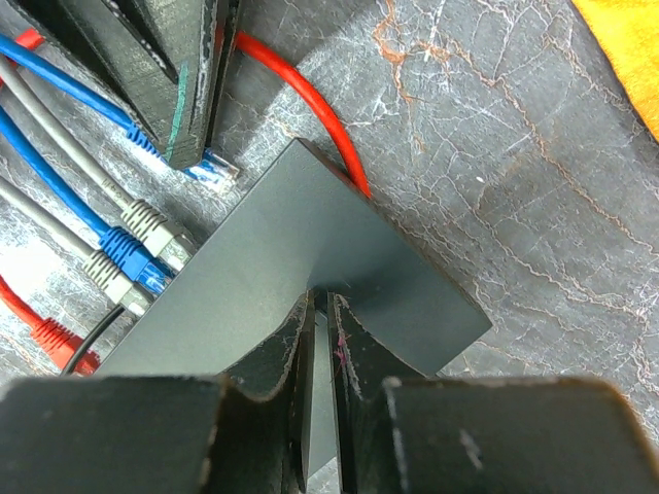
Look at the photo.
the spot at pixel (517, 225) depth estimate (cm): 17.0
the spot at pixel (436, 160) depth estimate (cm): 16.5
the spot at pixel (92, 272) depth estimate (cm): 16.9
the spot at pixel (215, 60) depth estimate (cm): 12.2
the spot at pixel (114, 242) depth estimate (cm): 16.6
